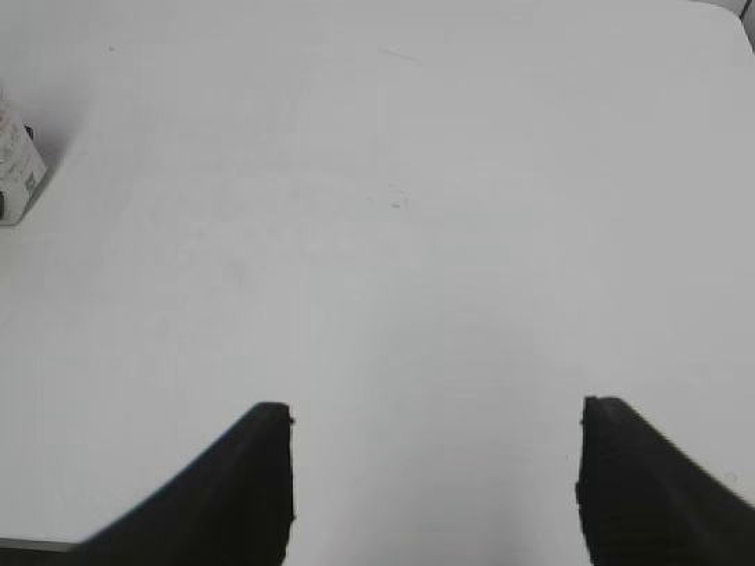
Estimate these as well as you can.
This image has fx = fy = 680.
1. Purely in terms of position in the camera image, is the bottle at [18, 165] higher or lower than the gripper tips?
higher
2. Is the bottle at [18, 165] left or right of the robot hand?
left
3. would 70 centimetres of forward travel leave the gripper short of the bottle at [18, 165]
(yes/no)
no
